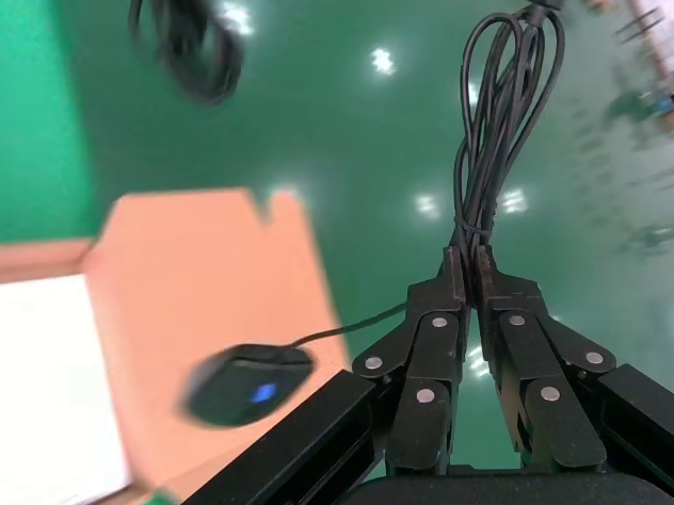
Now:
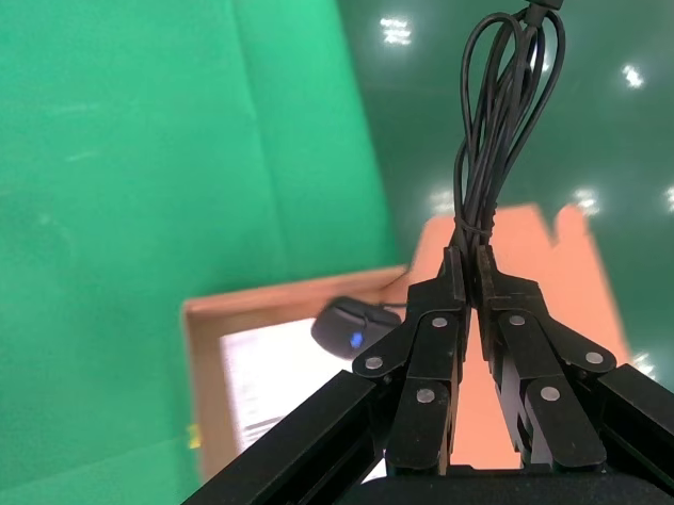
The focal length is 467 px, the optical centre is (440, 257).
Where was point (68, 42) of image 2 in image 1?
out of view
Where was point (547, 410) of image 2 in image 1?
on the gripper
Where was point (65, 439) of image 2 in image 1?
out of view
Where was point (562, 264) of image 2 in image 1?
[278, 248]
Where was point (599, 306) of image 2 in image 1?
[314, 285]
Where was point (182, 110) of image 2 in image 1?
out of view
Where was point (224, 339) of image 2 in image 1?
out of view
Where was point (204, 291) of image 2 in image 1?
out of view
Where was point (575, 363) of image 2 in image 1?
on the gripper
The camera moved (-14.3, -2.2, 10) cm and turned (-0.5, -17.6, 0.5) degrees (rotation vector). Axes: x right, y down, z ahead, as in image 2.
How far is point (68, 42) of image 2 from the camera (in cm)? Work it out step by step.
Same point in image 1: out of view, so can't triangulate
Estimated depth ≈ 38.9 cm
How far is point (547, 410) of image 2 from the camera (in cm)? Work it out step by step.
Same point in image 1: it moves with the camera, so can't triangulate
Estimated depth ≈ 8.5 cm
